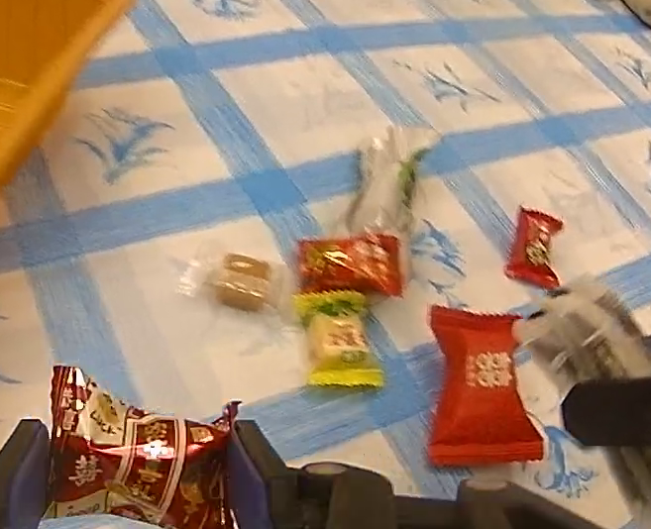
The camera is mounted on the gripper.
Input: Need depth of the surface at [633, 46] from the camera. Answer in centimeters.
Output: 61.9 cm
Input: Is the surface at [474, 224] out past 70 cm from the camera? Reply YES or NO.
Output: NO
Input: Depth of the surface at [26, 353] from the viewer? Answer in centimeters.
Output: 27.4 cm
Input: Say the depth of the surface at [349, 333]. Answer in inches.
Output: 12.2 in
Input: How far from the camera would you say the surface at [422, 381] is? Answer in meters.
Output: 0.316 m
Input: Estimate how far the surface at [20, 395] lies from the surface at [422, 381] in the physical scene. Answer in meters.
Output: 0.167 m
